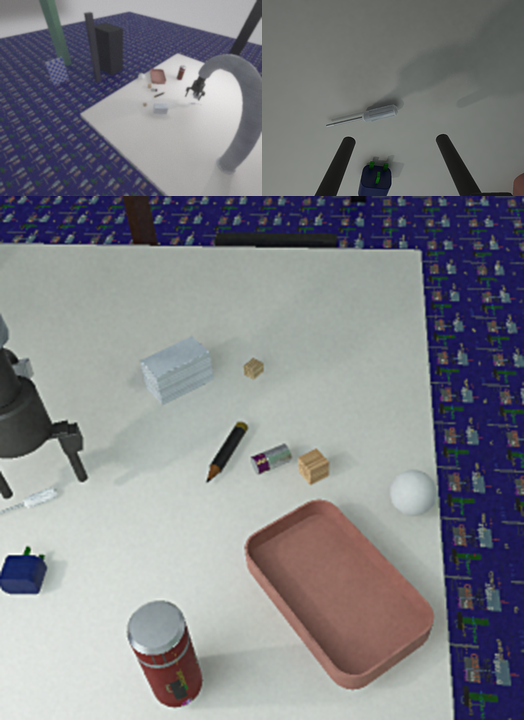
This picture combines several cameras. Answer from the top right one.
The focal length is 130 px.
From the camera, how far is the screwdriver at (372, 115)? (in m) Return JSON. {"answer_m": 0.145}
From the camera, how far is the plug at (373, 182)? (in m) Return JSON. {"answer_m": 0.181}
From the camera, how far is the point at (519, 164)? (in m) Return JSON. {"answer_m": 0.219}
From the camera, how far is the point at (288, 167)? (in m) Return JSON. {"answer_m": 0.201}
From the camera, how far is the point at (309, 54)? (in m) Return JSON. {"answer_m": 0.125}
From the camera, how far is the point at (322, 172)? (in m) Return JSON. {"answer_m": 0.209}
